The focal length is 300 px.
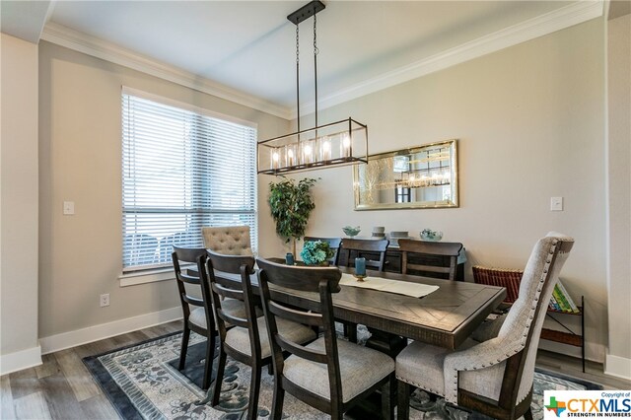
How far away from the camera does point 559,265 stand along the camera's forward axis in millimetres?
1201

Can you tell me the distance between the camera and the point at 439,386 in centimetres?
134

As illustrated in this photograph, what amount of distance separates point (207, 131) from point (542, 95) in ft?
11.7

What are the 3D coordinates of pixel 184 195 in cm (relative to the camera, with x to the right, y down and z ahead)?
(-154, -17, 359)

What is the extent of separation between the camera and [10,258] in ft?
7.57

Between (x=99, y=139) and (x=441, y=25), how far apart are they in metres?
3.36

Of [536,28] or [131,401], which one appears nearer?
[131,401]

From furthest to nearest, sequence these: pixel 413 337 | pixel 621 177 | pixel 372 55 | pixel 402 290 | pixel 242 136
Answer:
pixel 242 136 → pixel 372 55 → pixel 621 177 → pixel 402 290 → pixel 413 337

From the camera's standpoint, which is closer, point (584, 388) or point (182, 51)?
point (584, 388)

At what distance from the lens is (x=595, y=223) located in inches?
95.0

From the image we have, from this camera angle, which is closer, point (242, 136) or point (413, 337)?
point (413, 337)

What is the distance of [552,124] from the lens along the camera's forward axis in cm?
260

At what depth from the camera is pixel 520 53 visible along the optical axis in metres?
2.78

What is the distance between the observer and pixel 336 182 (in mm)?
4180

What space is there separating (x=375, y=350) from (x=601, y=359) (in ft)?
6.96

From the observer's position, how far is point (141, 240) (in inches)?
128

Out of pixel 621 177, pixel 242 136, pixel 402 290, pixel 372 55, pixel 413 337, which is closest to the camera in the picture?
pixel 413 337

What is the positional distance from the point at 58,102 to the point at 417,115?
138 inches

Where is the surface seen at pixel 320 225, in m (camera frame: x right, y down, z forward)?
(0.08, 0.22, 4.34)

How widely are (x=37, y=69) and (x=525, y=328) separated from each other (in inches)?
147

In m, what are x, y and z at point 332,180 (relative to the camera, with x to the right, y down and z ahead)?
(0.24, -0.40, 4.23)

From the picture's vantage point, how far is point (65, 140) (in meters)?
2.75

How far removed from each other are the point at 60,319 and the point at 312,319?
270 centimetres
